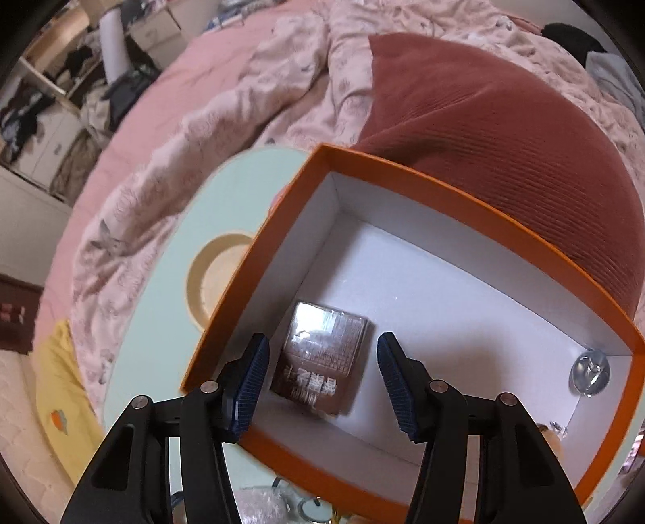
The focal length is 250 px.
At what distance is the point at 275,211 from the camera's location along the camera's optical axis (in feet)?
0.304

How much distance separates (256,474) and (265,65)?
52.9 cm

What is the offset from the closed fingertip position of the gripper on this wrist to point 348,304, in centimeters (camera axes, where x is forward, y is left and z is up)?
(1.3, -1.4, 1.9)

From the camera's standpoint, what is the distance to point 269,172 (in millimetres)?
181

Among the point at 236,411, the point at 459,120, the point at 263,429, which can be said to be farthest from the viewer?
the point at 459,120

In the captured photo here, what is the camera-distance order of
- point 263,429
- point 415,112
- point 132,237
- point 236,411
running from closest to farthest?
point 236,411, point 263,429, point 415,112, point 132,237

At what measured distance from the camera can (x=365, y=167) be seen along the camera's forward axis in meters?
0.098

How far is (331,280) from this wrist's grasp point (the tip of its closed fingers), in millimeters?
37

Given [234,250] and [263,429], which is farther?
[234,250]

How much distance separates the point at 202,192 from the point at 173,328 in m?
0.117

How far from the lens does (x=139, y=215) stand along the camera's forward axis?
0.812 ft

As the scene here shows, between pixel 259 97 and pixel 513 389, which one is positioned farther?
pixel 259 97

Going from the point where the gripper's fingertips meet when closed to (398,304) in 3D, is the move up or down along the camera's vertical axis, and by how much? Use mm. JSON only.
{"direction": "up", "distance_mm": 19}

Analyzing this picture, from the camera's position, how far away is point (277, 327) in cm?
14.1

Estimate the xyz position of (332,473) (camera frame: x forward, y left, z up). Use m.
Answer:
(0.077, -0.004, -0.081)

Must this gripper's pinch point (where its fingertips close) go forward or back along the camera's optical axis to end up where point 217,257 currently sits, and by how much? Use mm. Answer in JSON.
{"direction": "forward", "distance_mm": 50}

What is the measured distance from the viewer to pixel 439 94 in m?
0.128

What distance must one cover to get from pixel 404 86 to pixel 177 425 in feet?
0.878

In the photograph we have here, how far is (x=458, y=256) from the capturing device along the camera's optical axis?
121 millimetres

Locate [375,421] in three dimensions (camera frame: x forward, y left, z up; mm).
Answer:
(124, -31, -85)

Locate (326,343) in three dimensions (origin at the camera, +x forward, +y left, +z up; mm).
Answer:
(120, -2, -34)

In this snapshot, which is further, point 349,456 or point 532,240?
point 349,456

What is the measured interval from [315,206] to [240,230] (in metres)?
0.078

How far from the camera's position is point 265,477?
124 millimetres

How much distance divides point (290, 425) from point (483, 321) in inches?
4.85

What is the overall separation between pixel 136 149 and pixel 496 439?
78.5 centimetres

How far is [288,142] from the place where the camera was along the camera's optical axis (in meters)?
0.328
